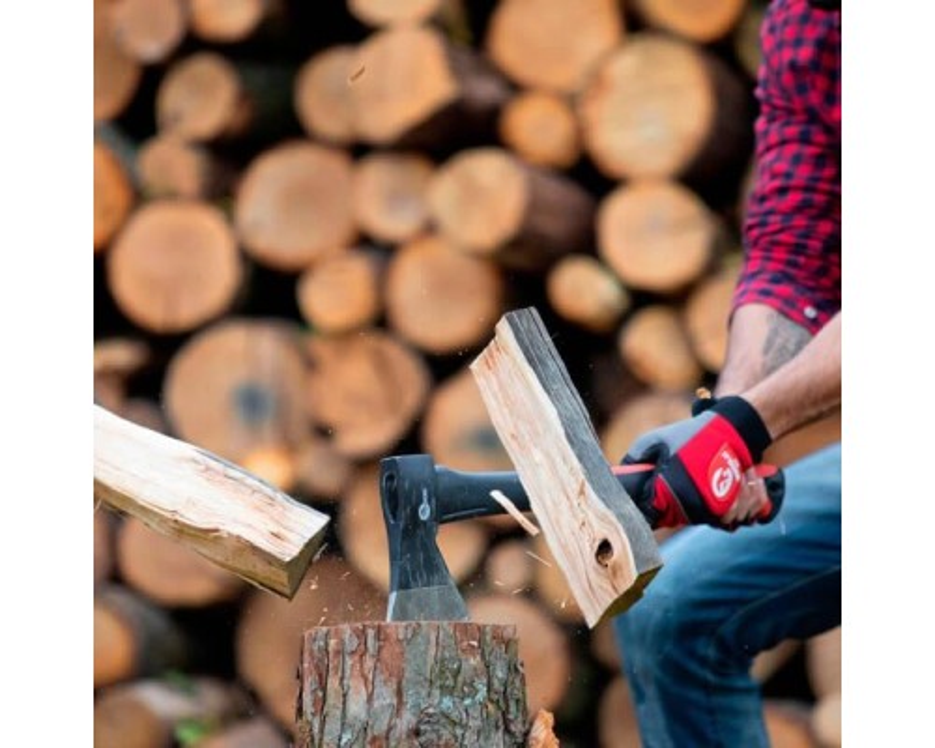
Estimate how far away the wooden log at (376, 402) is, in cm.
960.3
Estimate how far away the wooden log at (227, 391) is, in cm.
965.8
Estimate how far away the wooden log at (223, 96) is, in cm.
968.6
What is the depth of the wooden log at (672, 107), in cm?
946.7
